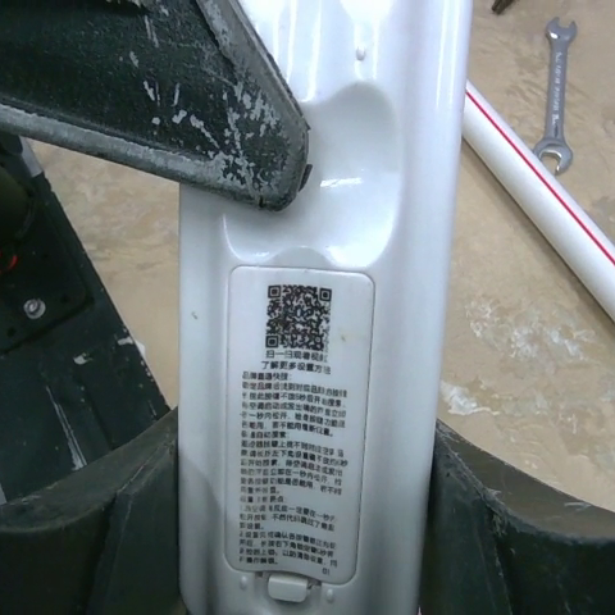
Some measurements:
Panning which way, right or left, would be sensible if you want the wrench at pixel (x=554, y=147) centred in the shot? right
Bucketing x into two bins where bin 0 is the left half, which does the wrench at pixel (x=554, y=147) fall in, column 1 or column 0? column 1
